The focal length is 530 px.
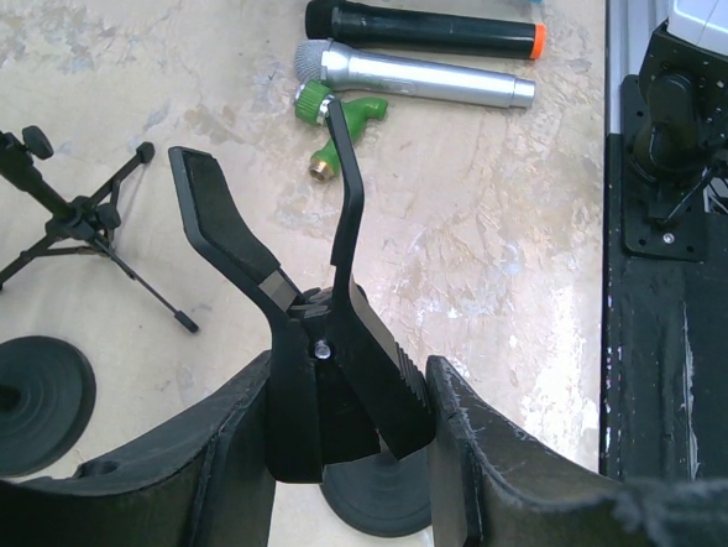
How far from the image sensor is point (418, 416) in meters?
0.097

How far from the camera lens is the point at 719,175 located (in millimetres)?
479

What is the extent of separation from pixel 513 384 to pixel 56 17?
0.629m

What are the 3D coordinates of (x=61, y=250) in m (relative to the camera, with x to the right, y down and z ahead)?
(-0.258, -0.020, 0.462)

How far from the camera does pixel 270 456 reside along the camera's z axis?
0.270 ft

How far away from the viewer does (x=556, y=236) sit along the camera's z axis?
1.535ft

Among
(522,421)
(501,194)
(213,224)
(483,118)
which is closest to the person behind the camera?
(213,224)

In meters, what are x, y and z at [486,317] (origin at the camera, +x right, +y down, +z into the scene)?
(0.103, 0.037, 0.441)

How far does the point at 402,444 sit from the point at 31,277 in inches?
18.61

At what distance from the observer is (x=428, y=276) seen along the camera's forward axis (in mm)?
459

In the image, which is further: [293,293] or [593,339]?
[593,339]

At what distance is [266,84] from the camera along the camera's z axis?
55.4 centimetres

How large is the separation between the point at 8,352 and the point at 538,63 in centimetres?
56.0

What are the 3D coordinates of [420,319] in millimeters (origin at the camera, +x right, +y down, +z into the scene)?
(48, 39, 443)

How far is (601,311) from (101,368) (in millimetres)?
417

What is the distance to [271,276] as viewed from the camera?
11.4 centimetres

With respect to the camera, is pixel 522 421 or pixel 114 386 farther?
pixel 114 386

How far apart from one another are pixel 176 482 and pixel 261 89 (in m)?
0.535

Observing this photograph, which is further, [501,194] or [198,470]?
[501,194]

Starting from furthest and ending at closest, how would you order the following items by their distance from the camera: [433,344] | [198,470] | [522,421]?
[433,344] → [522,421] → [198,470]

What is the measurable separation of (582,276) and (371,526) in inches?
10.49

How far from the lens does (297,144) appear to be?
52.2cm

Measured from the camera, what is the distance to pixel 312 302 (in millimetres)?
116
